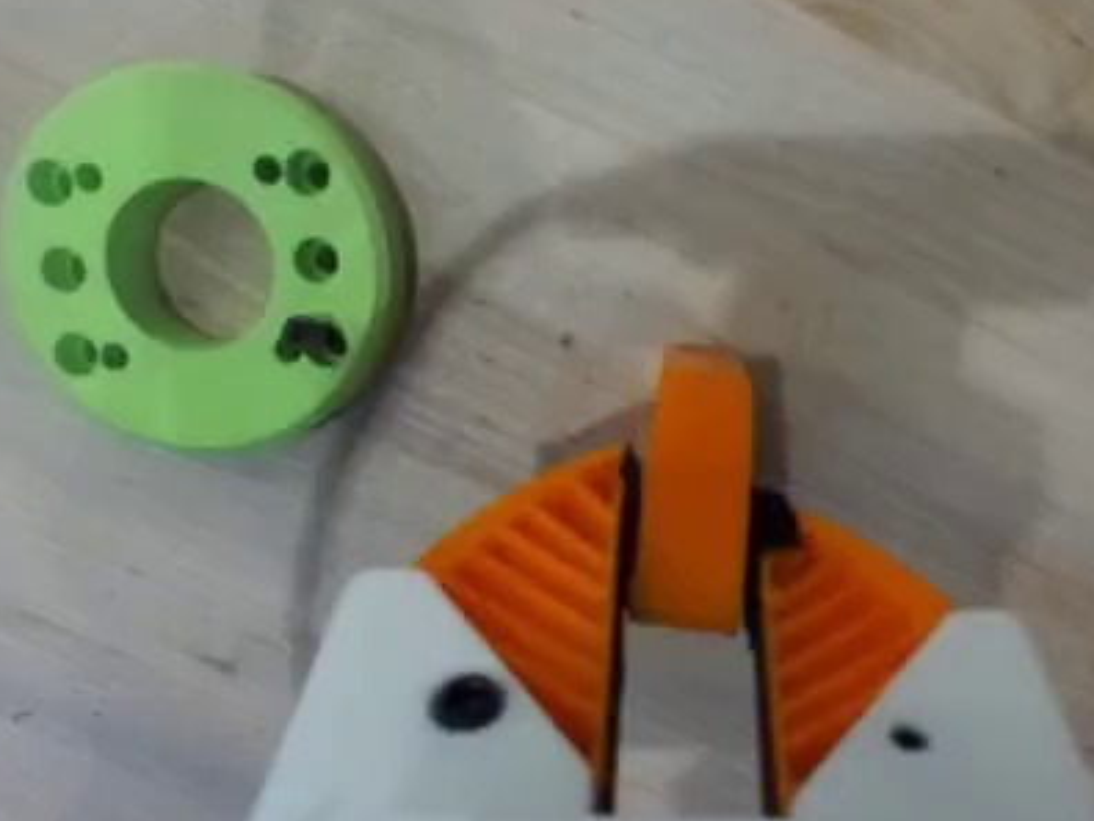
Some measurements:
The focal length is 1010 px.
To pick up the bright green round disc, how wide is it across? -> It's about 3.5 inches across.
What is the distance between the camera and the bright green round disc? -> Roughly 8.7 inches.
